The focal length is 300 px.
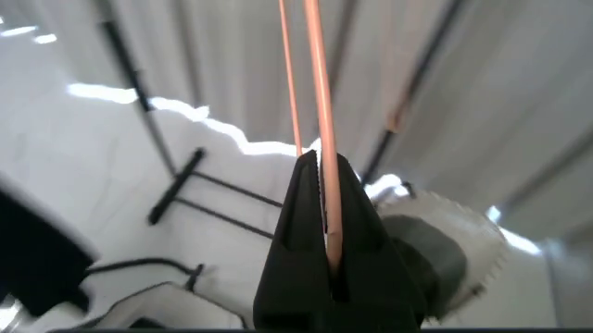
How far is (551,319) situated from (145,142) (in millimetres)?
1900

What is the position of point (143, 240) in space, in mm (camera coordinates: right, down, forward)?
(-598, 294, 1173)

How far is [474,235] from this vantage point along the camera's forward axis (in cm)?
90.3

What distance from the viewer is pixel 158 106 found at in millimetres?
1519

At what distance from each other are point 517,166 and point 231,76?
1020 mm

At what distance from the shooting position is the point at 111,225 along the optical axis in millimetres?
1192

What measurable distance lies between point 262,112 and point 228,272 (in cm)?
64.4

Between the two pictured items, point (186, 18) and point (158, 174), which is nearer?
point (186, 18)

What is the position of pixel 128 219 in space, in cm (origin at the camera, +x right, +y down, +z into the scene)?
(-67.9, 22.0, 121.3)

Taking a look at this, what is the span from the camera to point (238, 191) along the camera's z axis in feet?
4.369

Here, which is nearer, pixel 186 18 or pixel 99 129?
pixel 186 18

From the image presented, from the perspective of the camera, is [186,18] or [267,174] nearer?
[186,18]

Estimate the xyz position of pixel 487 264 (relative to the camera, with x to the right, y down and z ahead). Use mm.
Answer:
(536, 272, 815)

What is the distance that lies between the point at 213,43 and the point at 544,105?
1.021 metres

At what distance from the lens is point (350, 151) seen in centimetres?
117.3

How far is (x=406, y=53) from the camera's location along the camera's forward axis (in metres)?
0.799

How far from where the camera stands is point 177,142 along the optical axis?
1436 mm

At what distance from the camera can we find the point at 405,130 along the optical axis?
98.5 cm

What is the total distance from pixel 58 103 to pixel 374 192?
63.31 inches

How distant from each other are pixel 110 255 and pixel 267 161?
740mm

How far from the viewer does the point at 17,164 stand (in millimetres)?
1288
